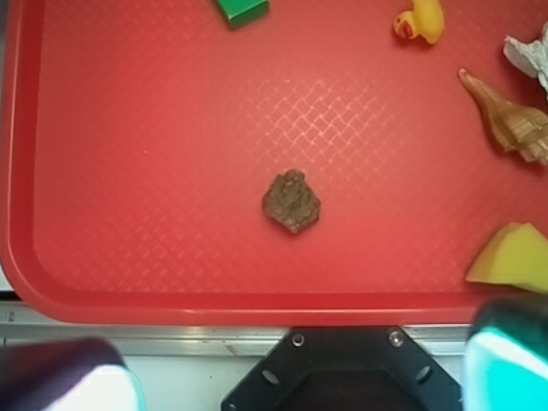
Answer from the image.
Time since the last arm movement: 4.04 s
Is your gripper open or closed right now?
Your gripper is open.
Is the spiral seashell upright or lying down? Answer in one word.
Lying
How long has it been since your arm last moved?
4.04 s
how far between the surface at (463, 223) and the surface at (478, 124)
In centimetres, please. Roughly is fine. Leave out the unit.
7
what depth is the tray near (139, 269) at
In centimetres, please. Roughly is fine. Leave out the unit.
30
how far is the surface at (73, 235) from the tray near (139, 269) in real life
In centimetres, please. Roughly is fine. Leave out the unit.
5
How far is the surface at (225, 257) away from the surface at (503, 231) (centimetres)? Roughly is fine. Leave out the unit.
18
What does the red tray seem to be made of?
Textured plastic
